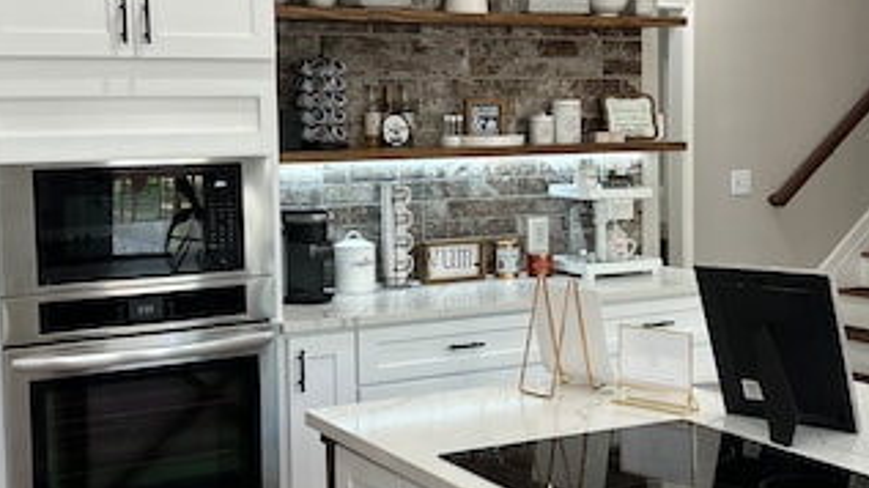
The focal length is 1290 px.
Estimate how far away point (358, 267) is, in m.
4.387
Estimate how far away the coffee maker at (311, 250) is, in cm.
423.0
